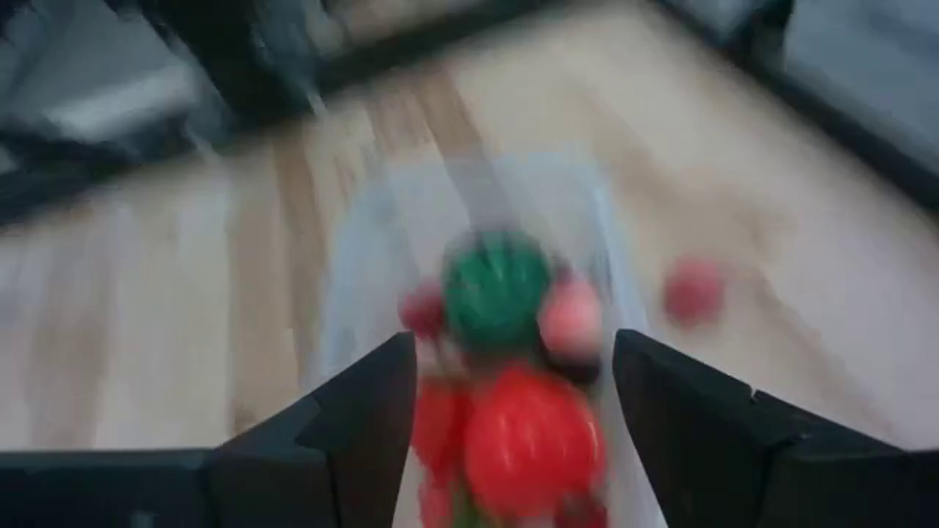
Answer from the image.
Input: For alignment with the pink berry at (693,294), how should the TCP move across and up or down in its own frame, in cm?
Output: Right by 10.2 cm and down by 4.3 cm.
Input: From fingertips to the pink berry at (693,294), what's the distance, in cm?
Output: 16.8 cm.
